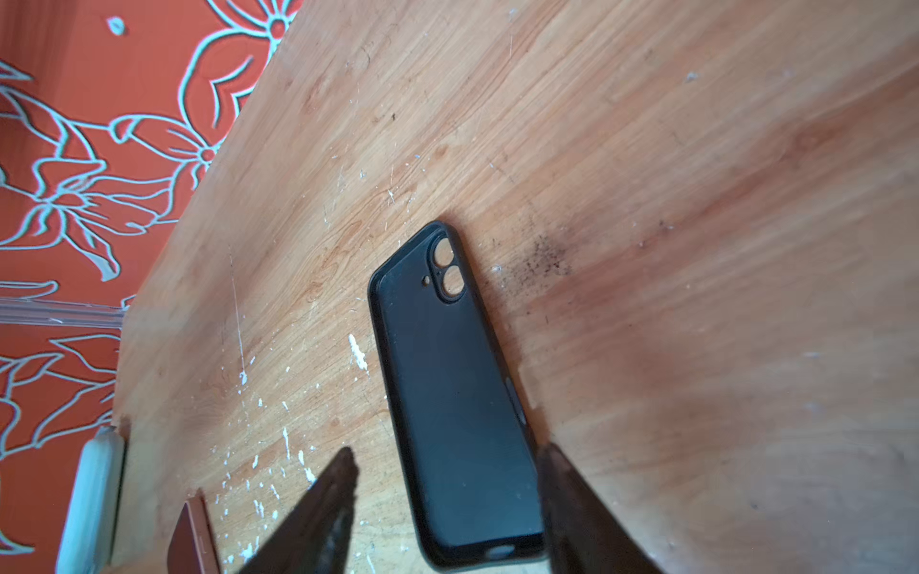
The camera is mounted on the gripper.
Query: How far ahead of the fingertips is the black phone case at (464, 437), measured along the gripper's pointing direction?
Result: approx. 45 millimetres
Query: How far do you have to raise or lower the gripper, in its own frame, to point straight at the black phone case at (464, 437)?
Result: 45 millimetres down
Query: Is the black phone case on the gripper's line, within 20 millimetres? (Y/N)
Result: N
